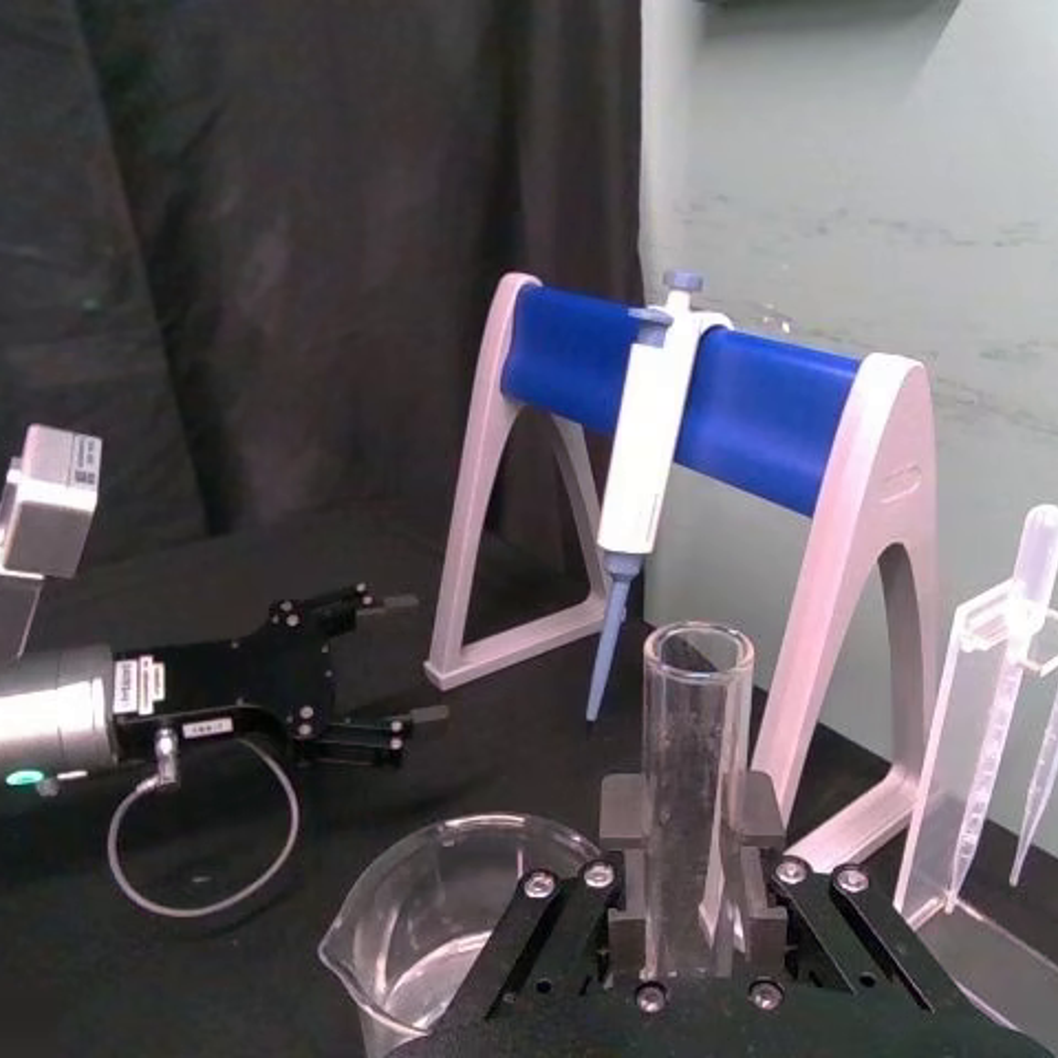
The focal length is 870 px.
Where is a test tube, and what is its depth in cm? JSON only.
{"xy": [697, 739], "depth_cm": 14.1}
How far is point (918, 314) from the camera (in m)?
0.752
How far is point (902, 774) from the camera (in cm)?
49.4
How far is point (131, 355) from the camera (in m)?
0.718
